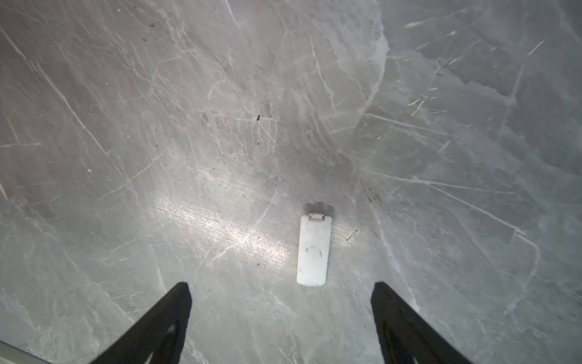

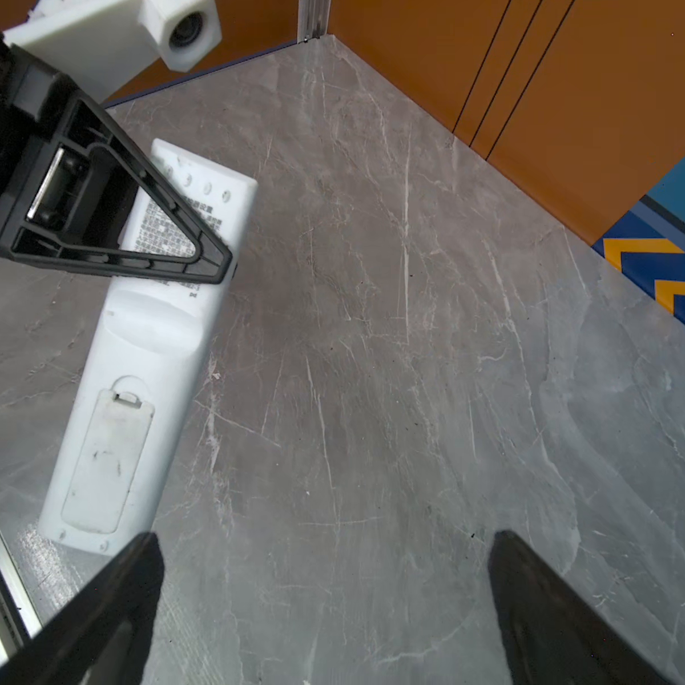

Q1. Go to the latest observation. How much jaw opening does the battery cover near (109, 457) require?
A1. 25 millimetres

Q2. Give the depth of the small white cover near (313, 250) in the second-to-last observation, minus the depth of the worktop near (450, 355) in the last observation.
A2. -263 millimetres

